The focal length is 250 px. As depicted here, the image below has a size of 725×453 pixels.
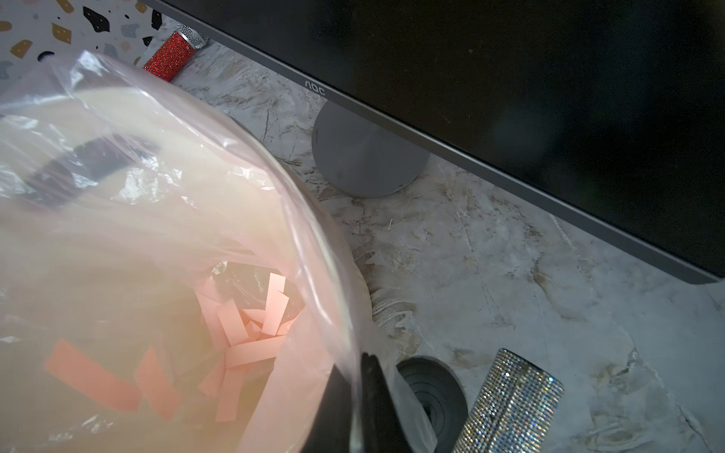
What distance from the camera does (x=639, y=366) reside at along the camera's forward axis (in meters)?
0.31

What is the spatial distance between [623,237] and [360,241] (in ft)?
0.93

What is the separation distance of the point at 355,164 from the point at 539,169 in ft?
0.91

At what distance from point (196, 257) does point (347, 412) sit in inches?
8.43

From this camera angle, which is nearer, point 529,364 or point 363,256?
point 529,364

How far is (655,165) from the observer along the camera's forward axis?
126 millimetres

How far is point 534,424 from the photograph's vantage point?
14.8 cm

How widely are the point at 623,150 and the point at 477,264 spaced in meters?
0.25

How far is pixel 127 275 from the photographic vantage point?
0.21m

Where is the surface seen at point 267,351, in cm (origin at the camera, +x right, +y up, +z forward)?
(-10.7, -14.0, 30.2)

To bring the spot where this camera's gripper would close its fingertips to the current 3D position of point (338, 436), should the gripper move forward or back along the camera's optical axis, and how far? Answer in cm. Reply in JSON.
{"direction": "back", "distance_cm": 3.5}

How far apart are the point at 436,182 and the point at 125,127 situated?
35.7 centimetres

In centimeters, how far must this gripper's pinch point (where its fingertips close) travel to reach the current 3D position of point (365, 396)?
2.2

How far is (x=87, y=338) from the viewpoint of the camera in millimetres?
197

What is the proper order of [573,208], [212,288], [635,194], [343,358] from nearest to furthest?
1. [343,358]
2. [635,194]
3. [573,208]
4. [212,288]

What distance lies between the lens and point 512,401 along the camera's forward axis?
154 mm

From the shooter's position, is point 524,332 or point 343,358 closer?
point 343,358

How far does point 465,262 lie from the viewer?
36.6cm

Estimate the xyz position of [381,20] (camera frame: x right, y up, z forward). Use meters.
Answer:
(0.014, 0.113, 0.150)

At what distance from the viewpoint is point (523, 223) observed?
365 mm

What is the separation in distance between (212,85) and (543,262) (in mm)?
635

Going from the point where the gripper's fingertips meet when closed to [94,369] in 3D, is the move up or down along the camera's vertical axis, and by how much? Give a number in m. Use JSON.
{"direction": "down", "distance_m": 0.055}

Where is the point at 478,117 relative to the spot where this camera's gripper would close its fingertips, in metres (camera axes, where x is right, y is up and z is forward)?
(0.077, 0.114, 0.067)

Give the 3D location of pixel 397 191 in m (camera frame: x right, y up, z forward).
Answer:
(0.062, 0.048, 0.399)

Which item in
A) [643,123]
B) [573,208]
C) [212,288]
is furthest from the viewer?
[212,288]

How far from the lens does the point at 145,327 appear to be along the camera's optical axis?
23.0 cm

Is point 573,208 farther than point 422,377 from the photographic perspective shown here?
No
